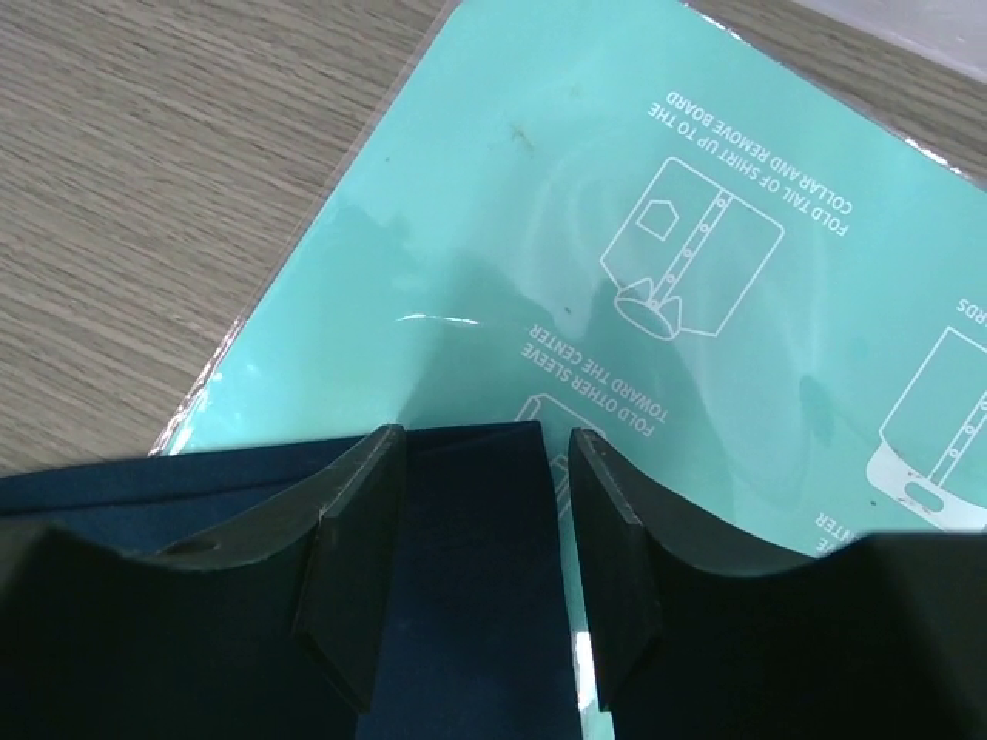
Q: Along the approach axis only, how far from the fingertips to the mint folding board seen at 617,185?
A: roughly 0.053 meters
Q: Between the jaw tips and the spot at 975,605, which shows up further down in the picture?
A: the spot at 975,605
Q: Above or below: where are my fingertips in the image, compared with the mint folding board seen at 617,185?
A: below
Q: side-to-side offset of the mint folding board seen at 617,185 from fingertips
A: right 0.034 meters
